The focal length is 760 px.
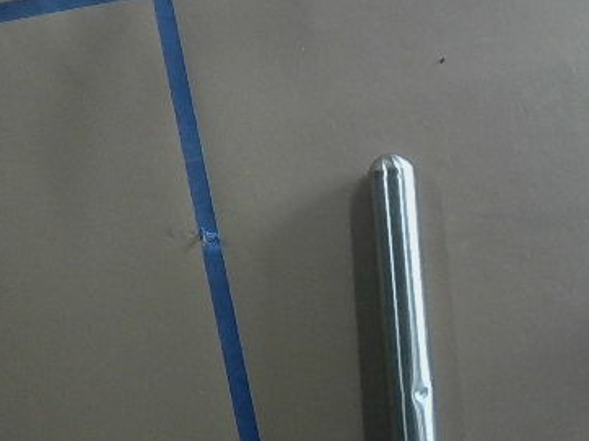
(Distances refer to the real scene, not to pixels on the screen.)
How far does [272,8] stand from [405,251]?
144mm

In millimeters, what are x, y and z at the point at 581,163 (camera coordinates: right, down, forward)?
(151, -30, 386)

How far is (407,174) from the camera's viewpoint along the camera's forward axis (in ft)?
1.243

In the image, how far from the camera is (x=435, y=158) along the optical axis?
0.390 meters

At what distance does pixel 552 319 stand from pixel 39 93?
288 millimetres

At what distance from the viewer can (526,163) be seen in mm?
387

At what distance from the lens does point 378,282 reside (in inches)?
15.28

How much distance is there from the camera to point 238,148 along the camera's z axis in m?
0.394

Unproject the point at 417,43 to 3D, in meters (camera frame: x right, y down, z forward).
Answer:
(0.064, -0.093, 0.391)

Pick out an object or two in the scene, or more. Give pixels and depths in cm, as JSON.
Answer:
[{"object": "steel muddler", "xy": [405, 373], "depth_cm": 37.5}]

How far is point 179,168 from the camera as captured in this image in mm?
395

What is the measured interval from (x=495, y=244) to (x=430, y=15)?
12.6cm

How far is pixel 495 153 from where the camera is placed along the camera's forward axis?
0.388 m

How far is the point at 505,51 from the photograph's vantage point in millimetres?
389

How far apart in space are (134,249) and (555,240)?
0.714 feet
